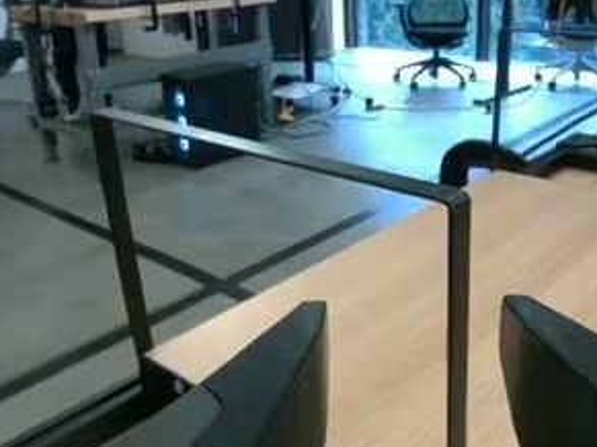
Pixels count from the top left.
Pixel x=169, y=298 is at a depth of two hundred thirty-one centimetres.
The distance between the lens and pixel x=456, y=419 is twenty-three centimetres.
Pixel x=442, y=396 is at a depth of thirty-one centimetres.
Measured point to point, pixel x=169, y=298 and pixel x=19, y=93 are two hundred ninety-seven centimetres apart.
